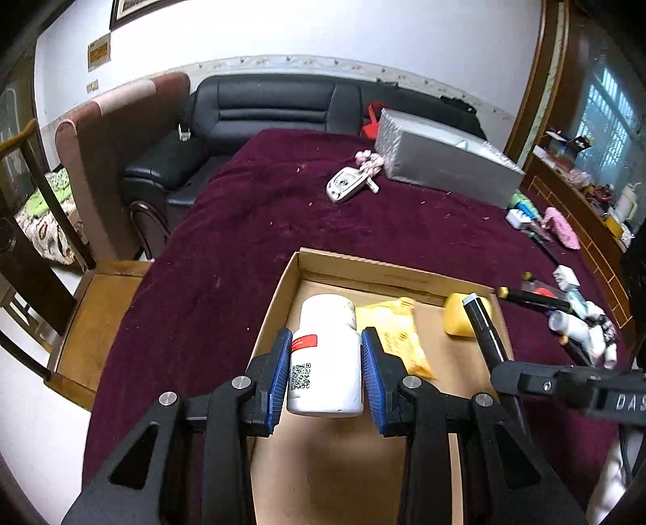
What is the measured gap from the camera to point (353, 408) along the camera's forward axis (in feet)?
0.29

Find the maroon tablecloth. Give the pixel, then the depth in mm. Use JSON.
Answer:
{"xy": [250, 226], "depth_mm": 268}

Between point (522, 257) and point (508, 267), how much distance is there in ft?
0.22

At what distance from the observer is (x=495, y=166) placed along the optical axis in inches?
13.58

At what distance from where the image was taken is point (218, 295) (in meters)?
0.20

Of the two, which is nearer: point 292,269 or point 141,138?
point 292,269

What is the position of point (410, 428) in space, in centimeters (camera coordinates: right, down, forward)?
(2.6, 4.8, 6.2)

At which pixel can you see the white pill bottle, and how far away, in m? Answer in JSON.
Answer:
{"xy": [327, 355], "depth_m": 0.097}

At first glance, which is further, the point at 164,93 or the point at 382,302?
the point at 164,93

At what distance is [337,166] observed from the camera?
0.40m

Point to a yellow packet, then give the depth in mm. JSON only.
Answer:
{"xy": [398, 327], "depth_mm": 174}

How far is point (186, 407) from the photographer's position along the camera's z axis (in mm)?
66

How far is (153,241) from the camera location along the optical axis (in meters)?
1.05

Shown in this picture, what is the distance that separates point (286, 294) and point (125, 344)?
0.15 metres

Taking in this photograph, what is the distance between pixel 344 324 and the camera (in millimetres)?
111

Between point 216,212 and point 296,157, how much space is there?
20.9 centimetres

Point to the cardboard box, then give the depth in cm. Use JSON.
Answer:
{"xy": [404, 279], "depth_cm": 21.5}

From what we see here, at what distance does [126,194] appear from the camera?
849 mm

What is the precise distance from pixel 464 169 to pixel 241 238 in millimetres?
388

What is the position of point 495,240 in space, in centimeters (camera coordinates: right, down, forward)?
(28.5, -5.6, 33.8)
